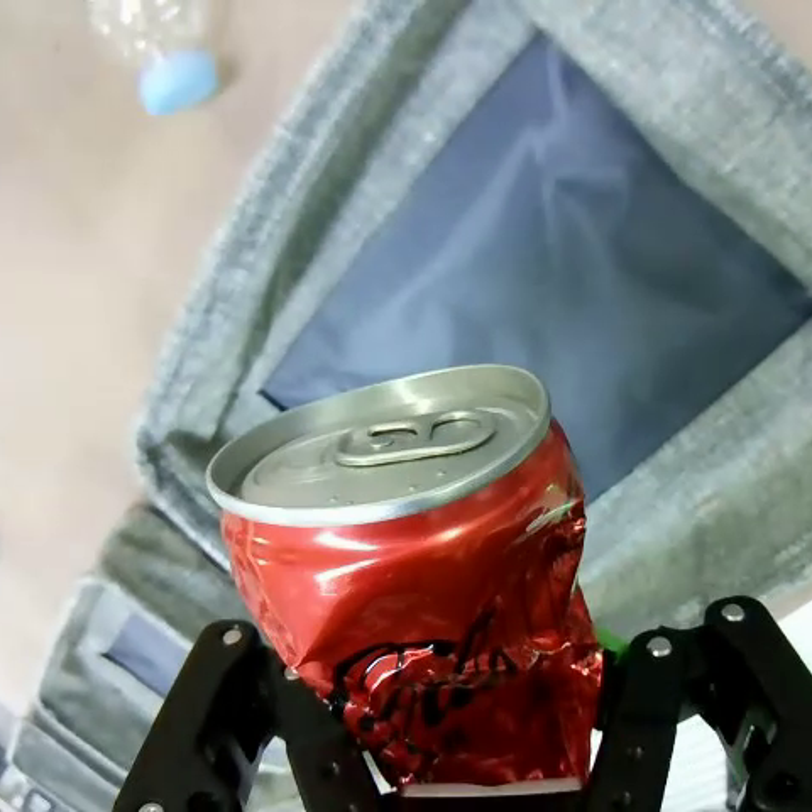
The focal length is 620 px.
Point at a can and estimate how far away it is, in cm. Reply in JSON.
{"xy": [401, 525], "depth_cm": 9.8}
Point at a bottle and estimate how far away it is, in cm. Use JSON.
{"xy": [161, 34], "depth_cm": 18.8}
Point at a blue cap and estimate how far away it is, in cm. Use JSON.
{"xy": [176, 83], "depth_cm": 19.8}
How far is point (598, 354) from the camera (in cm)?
25.2
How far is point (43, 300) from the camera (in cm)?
30.3
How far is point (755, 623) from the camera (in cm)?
11.3
